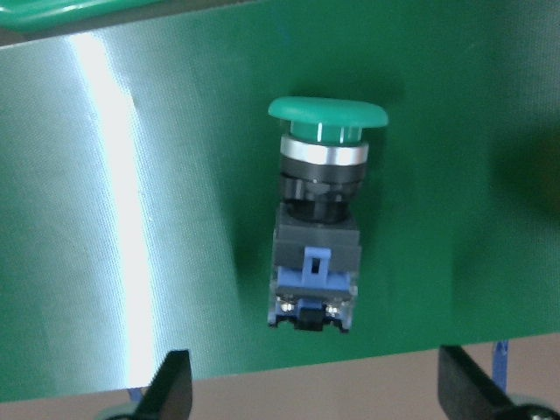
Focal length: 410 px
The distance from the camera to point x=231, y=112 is 6.0in.
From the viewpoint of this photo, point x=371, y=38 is 5.7in away.
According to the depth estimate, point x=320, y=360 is 7.2in from the camera.
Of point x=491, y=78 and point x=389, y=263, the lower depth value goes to point x=491, y=78.
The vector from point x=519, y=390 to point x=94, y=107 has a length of 12.1in.
